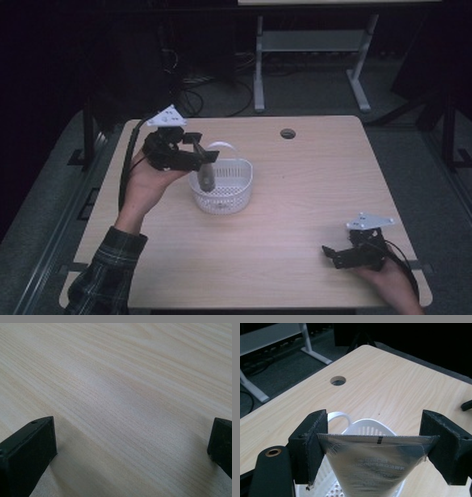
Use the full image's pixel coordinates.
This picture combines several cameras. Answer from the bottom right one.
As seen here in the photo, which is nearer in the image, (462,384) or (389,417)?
(389,417)

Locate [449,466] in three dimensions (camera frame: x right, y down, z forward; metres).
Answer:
(0.043, 0.026, 0.071)

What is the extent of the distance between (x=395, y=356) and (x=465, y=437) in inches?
22.64

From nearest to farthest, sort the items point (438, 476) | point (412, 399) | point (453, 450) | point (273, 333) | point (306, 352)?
point (453, 450) → point (438, 476) → point (412, 399) → point (273, 333) → point (306, 352)

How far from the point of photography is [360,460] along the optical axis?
0.080 meters

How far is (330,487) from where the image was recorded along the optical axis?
288mm

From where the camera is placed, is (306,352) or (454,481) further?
(306,352)

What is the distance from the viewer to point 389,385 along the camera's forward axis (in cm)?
47.9

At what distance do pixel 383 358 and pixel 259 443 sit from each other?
1.543ft

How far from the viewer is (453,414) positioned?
40.3cm

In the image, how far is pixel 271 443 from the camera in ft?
1.158

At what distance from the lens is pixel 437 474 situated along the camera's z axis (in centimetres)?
30.4

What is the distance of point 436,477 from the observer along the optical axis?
11.82 inches

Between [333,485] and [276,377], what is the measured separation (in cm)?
156.2

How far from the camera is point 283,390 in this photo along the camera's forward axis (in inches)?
57.48

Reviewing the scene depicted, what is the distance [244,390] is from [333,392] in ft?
4.672

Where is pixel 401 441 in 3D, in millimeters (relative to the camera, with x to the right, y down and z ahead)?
(21, 14, 71)
